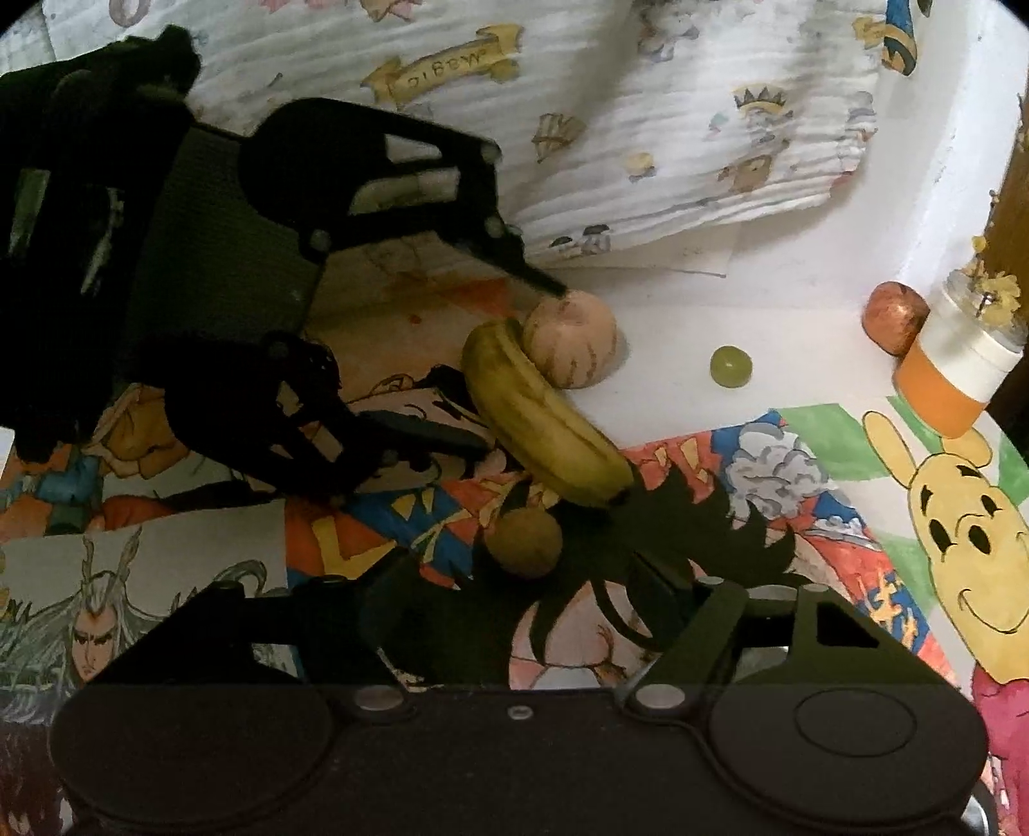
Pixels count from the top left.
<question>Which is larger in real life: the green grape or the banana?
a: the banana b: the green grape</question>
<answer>a</answer>
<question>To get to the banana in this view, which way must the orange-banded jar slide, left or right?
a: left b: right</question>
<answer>a</answer>
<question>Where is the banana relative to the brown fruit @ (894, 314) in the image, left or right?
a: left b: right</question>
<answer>a</answer>
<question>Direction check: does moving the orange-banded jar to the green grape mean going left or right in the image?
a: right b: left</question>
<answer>b</answer>
